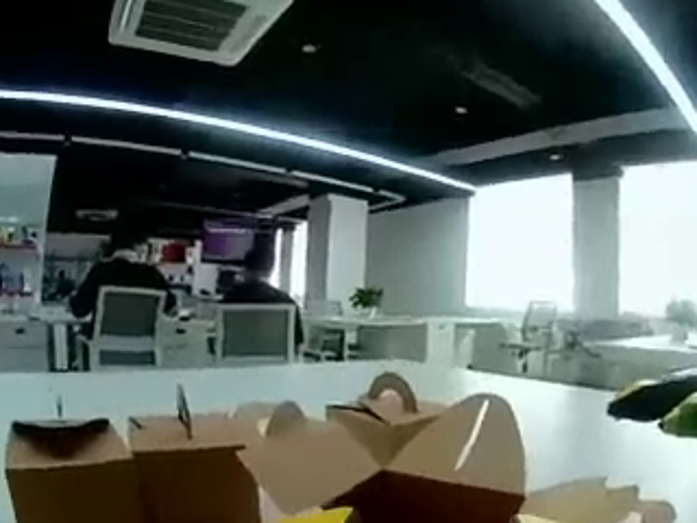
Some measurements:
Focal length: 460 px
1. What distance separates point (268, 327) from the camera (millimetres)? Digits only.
2474
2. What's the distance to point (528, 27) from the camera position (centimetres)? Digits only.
254.2
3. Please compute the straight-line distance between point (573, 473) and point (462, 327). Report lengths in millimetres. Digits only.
4177
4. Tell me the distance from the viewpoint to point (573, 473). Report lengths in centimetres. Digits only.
43.8
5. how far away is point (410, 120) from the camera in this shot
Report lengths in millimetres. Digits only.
4221
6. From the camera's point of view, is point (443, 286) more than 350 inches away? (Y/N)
N.
